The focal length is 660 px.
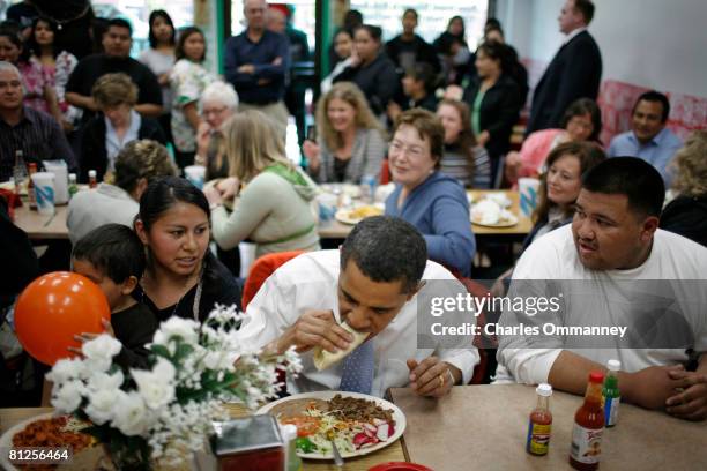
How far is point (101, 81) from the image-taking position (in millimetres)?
4527

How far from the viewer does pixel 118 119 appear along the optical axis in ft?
15.3

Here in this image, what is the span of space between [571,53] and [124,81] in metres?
3.77

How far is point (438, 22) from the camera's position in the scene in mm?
9555

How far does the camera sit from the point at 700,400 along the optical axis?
6.14ft

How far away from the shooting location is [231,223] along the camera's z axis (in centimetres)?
356

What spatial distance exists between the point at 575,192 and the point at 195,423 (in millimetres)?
2653

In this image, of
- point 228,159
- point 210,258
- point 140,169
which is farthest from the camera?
point 228,159

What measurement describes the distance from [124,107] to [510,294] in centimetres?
335

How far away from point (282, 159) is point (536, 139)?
257 cm

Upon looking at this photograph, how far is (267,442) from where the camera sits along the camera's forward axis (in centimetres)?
134

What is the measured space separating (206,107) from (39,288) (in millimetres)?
3801

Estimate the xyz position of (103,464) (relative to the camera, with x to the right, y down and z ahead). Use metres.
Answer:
(-0.59, 0.54, 1.56)

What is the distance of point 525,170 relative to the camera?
5.36m

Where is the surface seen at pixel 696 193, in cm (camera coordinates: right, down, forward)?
(160, -20, 307)

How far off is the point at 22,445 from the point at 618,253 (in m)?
1.83

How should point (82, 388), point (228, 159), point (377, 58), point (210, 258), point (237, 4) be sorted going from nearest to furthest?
point (82, 388), point (210, 258), point (228, 159), point (377, 58), point (237, 4)

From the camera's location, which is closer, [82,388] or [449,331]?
[82,388]

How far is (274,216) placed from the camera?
3533 mm

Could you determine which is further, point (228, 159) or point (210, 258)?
point (228, 159)

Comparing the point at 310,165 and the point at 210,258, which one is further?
the point at 310,165

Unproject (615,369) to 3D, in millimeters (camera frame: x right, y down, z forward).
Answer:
(709, 364, 1783)

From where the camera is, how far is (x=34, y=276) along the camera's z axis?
2.58 metres
